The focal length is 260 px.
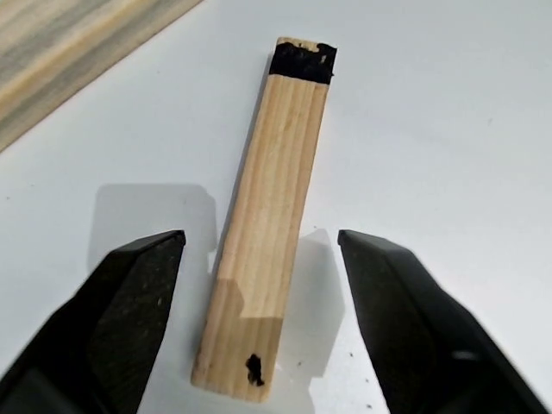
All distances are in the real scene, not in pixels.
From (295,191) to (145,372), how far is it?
77 millimetres

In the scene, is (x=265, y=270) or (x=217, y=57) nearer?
(x=265, y=270)

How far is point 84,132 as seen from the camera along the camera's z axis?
123 mm

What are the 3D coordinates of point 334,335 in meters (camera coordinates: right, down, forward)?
(0.026, 0.045, 0.103)

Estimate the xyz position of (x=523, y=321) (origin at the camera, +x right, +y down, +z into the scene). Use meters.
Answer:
(0.109, 0.042, 0.110)

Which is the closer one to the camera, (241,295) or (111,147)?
(241,295)

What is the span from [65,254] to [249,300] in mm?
79

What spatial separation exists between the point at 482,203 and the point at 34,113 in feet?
0.694

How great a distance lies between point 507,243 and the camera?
0.119 m

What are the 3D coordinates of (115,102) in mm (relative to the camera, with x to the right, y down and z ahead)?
(-75, -59, 128)

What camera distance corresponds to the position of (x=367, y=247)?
0.267 feet

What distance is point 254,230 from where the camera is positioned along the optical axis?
10.0 centimetres

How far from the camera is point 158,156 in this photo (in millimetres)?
122

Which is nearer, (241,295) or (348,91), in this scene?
(241,295)

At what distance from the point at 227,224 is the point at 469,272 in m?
0.107

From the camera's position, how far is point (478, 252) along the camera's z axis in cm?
11.7

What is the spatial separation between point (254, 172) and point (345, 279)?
5.9 cm

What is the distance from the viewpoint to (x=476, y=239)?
11.9 cm

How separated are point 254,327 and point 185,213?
57 mm

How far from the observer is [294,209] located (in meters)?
0.103

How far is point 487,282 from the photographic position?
0.113m
